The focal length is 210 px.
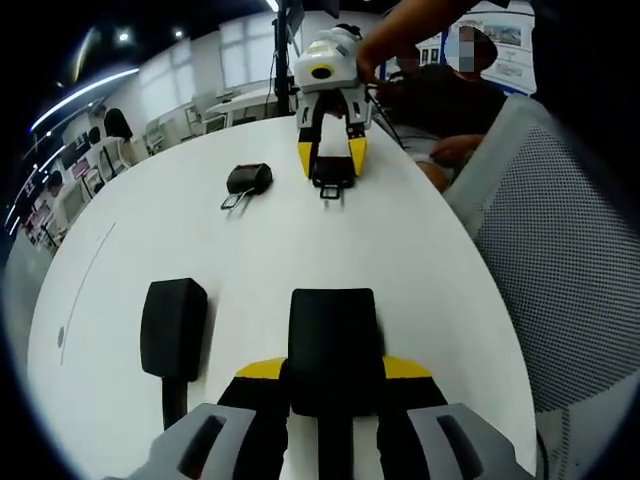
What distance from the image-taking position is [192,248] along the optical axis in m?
0.188

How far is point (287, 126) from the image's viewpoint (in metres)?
0.441

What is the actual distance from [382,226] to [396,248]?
30mm

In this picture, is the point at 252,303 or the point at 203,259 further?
the point at 203,259

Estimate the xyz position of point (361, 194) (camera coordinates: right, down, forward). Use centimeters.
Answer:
(3.5, -7.2, 23.3)

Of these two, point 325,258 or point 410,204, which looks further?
point 410,204

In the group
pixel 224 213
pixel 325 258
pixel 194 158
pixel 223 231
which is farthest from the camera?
pixel 194 158

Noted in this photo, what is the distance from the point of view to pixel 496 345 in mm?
115

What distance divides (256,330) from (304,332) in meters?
0.052

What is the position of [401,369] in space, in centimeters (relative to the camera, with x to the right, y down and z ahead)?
(3.3, 5.3, 8.6)

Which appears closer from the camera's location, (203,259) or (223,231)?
(203,259)

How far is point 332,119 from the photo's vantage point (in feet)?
1.547

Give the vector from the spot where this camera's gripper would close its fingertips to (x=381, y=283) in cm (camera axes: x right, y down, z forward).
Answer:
(3.5, -3.9, 4.2)

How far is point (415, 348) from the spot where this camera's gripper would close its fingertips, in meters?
0.053

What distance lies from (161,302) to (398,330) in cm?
17.0

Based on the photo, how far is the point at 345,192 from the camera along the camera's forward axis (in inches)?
9.29

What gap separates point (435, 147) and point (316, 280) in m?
0.688

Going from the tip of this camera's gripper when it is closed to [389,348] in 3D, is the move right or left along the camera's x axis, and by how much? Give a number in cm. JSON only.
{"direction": "right", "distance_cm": 3.5}

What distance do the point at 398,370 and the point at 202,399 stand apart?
12.7 cm

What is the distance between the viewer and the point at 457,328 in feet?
0.424

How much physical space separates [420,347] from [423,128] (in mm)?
886

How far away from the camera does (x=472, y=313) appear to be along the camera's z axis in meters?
0.135

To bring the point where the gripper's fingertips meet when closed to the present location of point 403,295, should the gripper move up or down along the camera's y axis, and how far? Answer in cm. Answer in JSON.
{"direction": "up", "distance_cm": 3.0}

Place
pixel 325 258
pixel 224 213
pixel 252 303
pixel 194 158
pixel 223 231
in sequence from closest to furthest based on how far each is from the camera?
pixel 252 303 < pixel 325 258 < pixel 223 231 < pixel 224 213 < pixel 194 158

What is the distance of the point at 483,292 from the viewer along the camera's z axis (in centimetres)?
14.6

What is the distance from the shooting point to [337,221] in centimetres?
20.4

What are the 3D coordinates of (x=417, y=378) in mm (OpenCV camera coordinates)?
(38, 54, 77)
